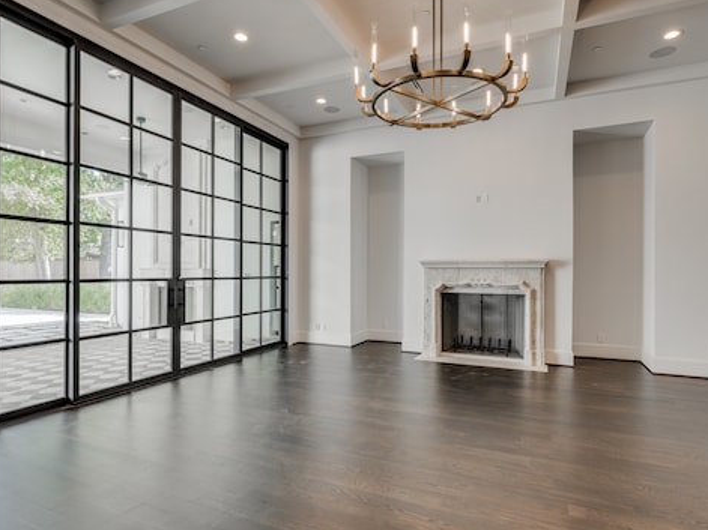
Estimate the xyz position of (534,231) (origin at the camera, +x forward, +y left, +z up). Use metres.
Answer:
(5.78, -2.48, 0.45)

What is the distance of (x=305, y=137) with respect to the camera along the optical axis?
7298 millimetres

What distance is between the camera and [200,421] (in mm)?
3453

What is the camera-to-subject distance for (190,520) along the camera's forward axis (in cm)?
206

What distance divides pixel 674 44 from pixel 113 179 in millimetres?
6075

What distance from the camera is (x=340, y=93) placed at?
5.84 meters

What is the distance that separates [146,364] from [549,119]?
5975 millimetres

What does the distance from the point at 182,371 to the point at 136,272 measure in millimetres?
1308

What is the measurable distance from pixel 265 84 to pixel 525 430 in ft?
16.0

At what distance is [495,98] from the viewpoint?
6034 mm

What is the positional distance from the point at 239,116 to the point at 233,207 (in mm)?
1300

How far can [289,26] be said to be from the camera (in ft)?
14.1

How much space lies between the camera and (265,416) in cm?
356

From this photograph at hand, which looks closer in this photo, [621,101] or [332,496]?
[332,496]

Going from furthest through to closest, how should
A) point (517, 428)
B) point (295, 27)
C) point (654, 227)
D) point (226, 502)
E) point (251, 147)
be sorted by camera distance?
point (251, 147), point (654, 227), point (295, 27), point (517, 428), point (226, 502)

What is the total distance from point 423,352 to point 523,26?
4177 millimetres

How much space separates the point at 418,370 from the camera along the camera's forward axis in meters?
5.31

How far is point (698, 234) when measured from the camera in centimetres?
499

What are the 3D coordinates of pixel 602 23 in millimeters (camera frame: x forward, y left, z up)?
(3902, -2276, 2218)

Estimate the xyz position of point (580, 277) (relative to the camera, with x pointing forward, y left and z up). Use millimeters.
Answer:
(6124, -3326, -179)

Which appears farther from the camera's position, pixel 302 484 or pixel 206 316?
pixel 206 316

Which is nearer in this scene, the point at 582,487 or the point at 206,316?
the point at 582,487

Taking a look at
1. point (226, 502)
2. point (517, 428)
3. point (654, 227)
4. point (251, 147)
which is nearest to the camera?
point (226, 502)
